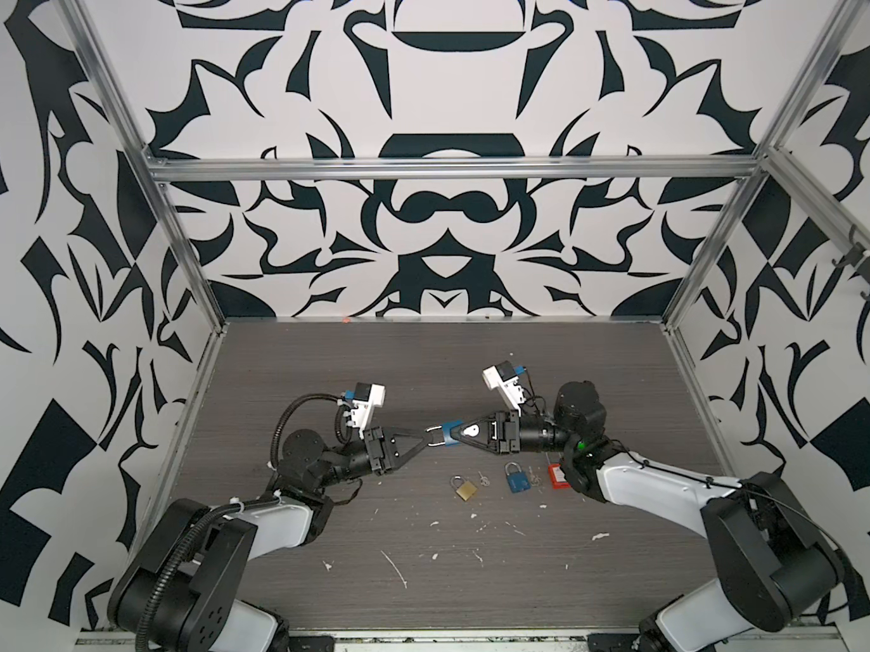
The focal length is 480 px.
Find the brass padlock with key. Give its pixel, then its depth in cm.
(464, 489), 94.7 cm
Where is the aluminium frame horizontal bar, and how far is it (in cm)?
(459, 168), 95.7 cm
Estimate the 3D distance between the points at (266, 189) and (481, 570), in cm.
86.7
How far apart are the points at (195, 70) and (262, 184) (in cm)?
22.0
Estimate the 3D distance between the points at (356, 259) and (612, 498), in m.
0.78
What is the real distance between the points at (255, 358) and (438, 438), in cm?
65.2
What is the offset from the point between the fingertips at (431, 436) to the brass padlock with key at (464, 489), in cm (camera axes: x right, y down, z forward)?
6.8, 13.0, 19.0
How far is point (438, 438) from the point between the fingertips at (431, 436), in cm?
1.0
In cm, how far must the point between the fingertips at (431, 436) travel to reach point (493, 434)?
9.7
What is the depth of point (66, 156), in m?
0.76
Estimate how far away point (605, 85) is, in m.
0.85
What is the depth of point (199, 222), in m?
1.06
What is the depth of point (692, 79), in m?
0.84
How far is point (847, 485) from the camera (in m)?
0.76
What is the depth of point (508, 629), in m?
0.80
